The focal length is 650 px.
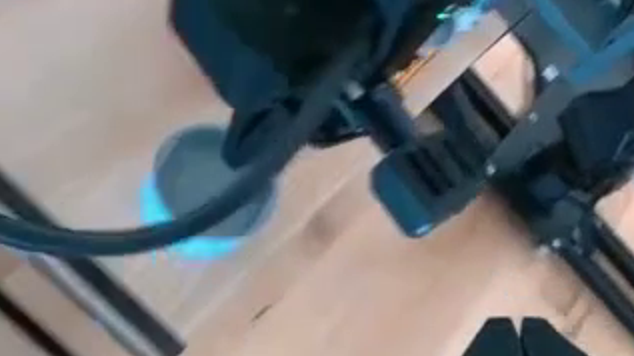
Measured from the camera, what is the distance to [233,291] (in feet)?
1.193

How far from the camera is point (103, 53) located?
1.294ft

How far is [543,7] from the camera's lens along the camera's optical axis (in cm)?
202.9

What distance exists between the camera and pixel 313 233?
573mm

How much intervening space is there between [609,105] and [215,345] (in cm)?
38.8

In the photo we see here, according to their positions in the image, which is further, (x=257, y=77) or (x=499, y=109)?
(x=499, y=109)

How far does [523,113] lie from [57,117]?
531 mm

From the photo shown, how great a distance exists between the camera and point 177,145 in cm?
37.1

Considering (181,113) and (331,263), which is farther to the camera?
(331,263)

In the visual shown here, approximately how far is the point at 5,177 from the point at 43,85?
0.074 m

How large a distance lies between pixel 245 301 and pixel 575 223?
1.197 ft

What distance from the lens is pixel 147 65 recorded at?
1.318ft

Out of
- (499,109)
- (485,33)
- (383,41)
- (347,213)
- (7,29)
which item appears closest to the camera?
(383,41)

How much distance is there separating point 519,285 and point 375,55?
0.459 metres

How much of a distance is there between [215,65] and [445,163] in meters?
0.096

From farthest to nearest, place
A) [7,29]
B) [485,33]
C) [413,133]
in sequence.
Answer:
1. [485,33]
2. [7,29]
3. [413,133]

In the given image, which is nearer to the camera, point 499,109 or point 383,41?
point 383,41

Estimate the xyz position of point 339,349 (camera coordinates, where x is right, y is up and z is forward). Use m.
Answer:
(0.019, -0.142, 0.536)

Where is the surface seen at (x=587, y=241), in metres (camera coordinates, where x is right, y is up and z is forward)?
(0.300, -0.068, 0.679)

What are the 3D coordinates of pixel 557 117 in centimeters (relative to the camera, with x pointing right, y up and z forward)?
(24.4, 6.4, 63.7)

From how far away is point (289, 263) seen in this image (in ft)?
1.808

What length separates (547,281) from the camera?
659 millimetres

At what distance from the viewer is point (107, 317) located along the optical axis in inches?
12.30
